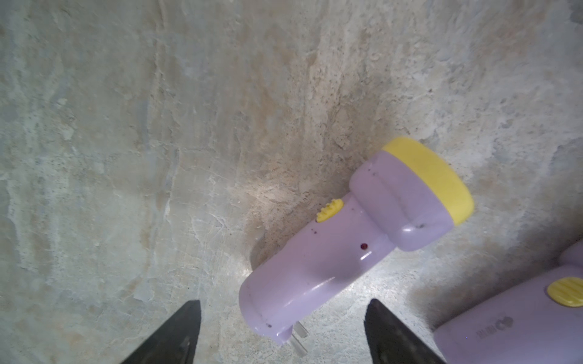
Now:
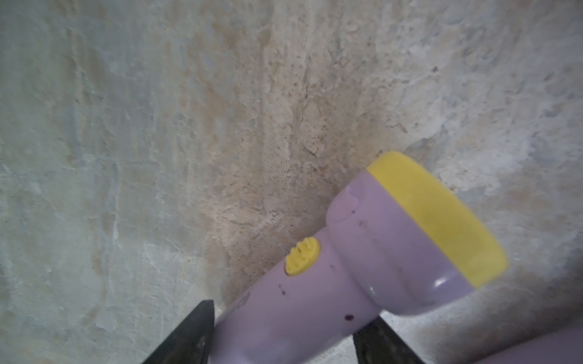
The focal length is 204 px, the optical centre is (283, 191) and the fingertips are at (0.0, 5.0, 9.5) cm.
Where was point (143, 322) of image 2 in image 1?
[180, 292]
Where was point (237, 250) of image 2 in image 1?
[273, 225]
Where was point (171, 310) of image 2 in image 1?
[208, 280]
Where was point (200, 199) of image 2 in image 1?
[246, 181]
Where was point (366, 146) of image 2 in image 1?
[380, 143]
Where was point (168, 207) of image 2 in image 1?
[218, 187]
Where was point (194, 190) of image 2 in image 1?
[242, 174]
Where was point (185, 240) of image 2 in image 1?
[229, 216]
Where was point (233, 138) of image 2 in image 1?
[279, 133]
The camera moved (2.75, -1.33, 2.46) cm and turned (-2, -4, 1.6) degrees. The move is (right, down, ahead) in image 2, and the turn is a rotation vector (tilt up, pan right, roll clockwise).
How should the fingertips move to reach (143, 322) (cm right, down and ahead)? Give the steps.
Same point in image 1: (180, 292)
Lens distortion: small
Without the rotation = (180, 292) rotated by (2, 4, -1.6) degrees = (201, 283)
Disparity in x = 201 - 143 = 58 px
Pixels from centre = 201 - 283 = -82 px
Depth = (focal length × move right - pixels from centre × move ahead) / disparity = (204 × 2.75 - (-82) × 2.46) / 58 = (561 - (-201.72)) / 58 = 762.72 / 58 = 13.2 cm
Right of the camera ≈ -9.1 cm
Down from the camera ≈ 8.0 cm
From the fingertips = (right, down, depth) - fingertips = (-9.1, 8.0, 13.2) - (0.0, 5.0, 9.5) = (-9.1, 3.0, 3.7) cm
Is that point where the fingertips would close? no
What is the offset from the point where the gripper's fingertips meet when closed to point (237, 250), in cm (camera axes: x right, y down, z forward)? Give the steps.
Same point in image 1: (273, 225)
Lens distortion: small
Without the rotation = (273, 225) rotated by (2, 4, -1.6) degrees = (288, 218)
Disparity in x = 288 - 237 = 51 px
Pixels from centre = 288 - 283 = 5 px
Depth = (focal length × move right - pixels from centre × move ahead) / disparity = (204 × 2.75 - 5 × 2.46) / 51 = (561 - 12.3) / 51 = 548.7 / 51 = 10.8 cm
Right of the camera ≈ -2.4 cm
Down from the camera ≈ 2.9 cm
From the fingertips = (right, down, depth) - fingertips = (-2.4, 2.9, 10.8) - (0.0, 5.0, 9.5) = (-2.4, -2.1, 1.3) cm
Is that point where the fingertips would close? no
